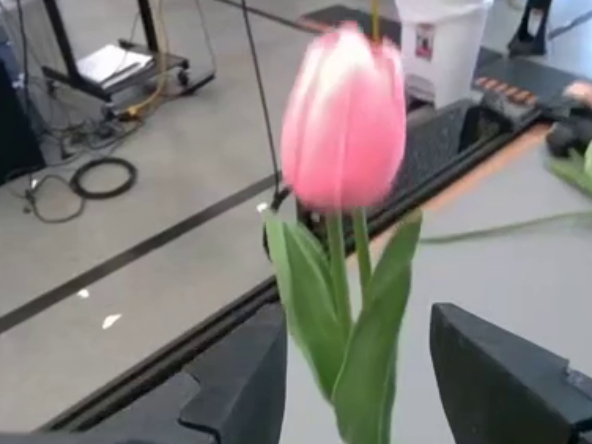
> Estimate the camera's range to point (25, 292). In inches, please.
The depth is 67.2 inches.
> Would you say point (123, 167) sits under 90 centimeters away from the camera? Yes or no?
No.
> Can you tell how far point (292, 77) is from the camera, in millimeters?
It's about 2926 millimeters away.
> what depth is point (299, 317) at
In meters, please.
0.169 meters or so.
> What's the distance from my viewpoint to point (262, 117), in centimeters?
About 258.8 centimeters.
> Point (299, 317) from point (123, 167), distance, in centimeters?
Around 225.4 centimeters.
